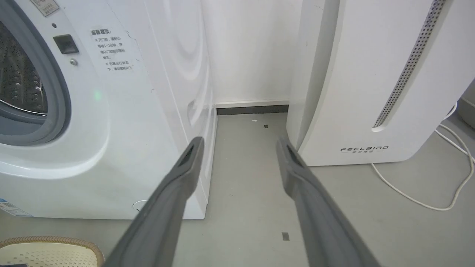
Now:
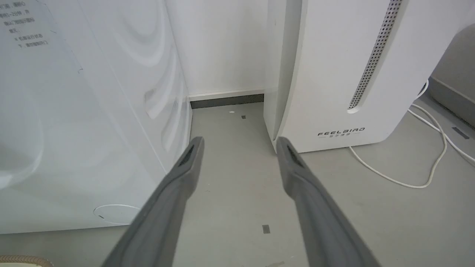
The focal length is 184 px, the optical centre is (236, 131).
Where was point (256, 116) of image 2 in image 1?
[279, 126]
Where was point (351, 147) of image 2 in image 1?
[374, 164]
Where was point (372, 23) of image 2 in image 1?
[401, 51]
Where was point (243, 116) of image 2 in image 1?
[266, 125]
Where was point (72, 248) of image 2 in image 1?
[108, 234]
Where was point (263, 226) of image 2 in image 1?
[283, 233]
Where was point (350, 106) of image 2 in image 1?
[375, 124]
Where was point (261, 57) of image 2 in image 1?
[287, 70]
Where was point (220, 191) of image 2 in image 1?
[242, 196]
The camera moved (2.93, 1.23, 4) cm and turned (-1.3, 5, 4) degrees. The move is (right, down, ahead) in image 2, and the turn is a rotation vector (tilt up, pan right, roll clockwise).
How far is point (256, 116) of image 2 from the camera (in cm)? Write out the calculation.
In image 1: (279, 126)
Lens distortion: small
Corrected for the turn = (279, 126) rotated by (1.3, -5, -4) degrees = (262, 120)
Disparity in x = 262 - 256 = 6 px, too small to triangulate
Depth: about 77.3 cm
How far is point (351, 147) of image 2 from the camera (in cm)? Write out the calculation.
In image 1: (374, 164)
Lens distortion: small
Corrected for the turn = (374, 164) rotated by (1.3, -5, -4) degrees = (352, 149)
Disparity in y = 149 - 147 = 2 px, too small to triangulate
Depth: about 61.0 cm
